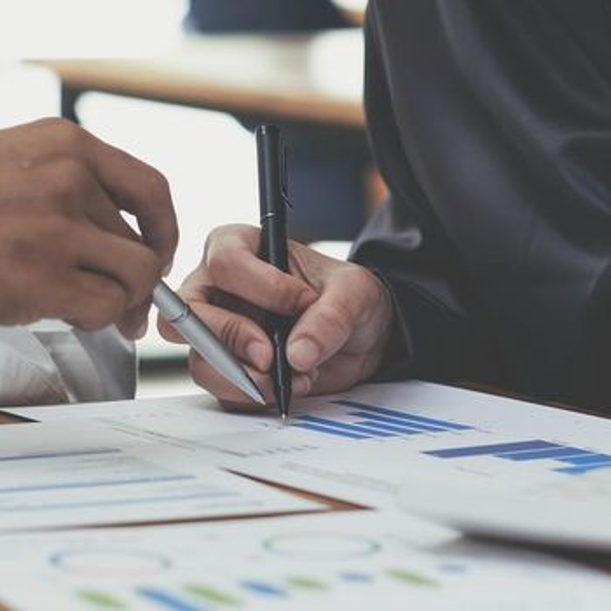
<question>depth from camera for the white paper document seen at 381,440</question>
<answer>Around 1150 mm.</answer>
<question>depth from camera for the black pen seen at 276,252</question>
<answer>Around 1304 mm.</answer>
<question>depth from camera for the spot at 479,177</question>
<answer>Around 1455 mm.</answer>
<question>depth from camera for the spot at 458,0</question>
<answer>Around 1469 mm.</answer>
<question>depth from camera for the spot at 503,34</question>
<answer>Around 1462 mm.</answer>
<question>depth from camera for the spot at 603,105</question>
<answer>Around 1416 mm.</answer>
